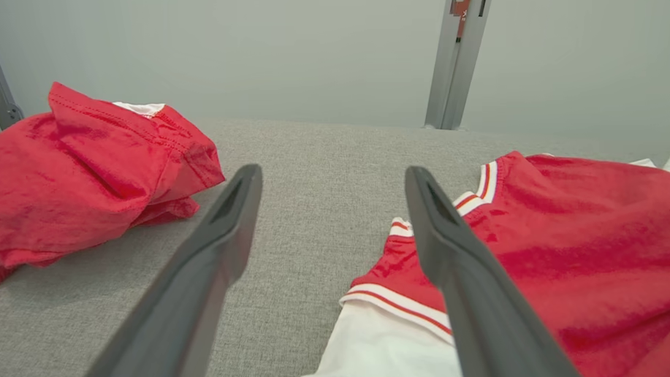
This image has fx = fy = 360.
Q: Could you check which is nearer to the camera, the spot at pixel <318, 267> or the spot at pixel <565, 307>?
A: The spot at pixel <565, 307>.
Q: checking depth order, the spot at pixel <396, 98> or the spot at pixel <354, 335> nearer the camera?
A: The spot at pixel <354, 335>.
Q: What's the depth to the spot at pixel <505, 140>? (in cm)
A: 43.9 cm.
